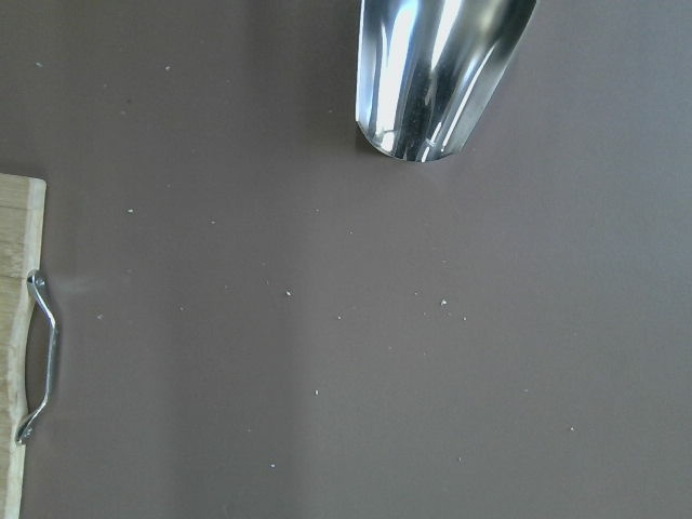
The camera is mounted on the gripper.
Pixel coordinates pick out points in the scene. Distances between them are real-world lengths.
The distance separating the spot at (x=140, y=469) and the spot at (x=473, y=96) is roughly 328 mm.
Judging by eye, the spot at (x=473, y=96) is 294 mm from the camera.
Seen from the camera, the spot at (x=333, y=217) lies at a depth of 329 mm.
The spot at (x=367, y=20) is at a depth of 286 mm.
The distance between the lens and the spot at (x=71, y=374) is 341 mm.
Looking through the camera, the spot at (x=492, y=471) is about 337 mm away.
